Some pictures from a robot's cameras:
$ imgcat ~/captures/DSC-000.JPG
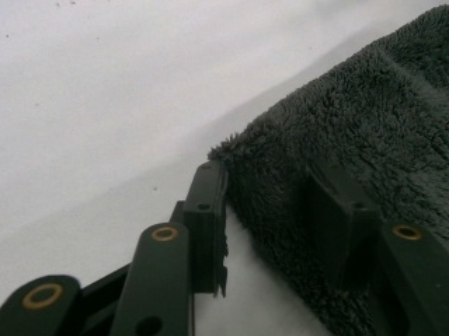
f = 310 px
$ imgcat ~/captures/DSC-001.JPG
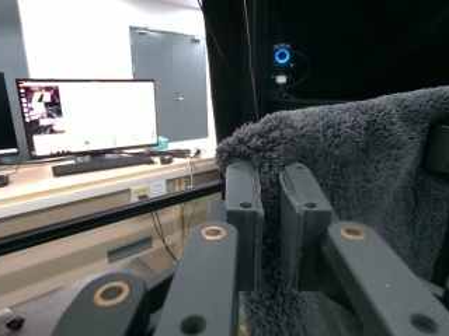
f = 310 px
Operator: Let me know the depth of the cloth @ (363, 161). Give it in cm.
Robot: 14.9 cm
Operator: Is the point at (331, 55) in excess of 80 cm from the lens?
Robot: Yes
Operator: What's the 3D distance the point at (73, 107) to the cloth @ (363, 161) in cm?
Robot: 155.6 cm
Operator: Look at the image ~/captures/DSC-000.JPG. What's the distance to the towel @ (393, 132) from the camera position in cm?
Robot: 11.1 cm
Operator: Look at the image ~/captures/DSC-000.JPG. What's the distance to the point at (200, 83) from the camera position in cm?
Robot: 13.4 cm
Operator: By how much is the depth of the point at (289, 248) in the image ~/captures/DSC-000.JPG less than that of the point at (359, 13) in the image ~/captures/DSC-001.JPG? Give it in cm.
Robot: 90.5 cm
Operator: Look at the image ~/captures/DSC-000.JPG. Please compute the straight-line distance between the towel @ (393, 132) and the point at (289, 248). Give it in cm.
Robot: 6.1 cm
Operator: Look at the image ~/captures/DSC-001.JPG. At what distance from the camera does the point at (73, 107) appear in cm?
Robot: 146.2 cm
